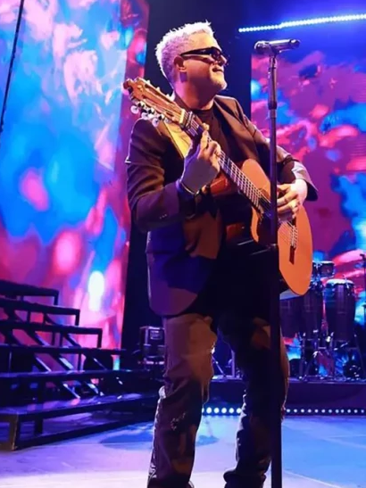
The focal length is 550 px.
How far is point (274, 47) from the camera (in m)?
1.948
